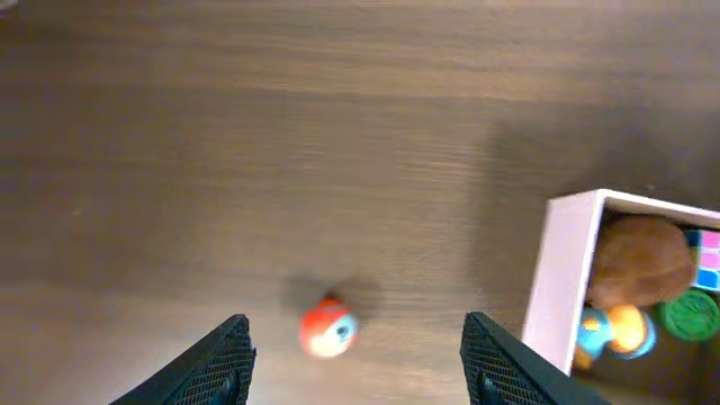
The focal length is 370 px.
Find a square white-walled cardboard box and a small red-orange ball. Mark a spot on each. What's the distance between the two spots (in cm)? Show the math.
Square white-walled cardboard box: pixel (563, 280), depth: about 35.2 cm
Small red-orange ball: pixel (327, 327), depth: about 38.1 cm
Offset in the image plane: about 23.7 cm
Depth offset = 38.1 - 35.2 = 2.9 cm
Distance = sqrt(offset in the image plane^2 + depth offset^2) = sqrt(23.7^2 + 2.9^2) = 23.9 cm
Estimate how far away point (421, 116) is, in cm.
45.4
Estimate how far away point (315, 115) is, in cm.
46.5
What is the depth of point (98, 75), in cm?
49.5
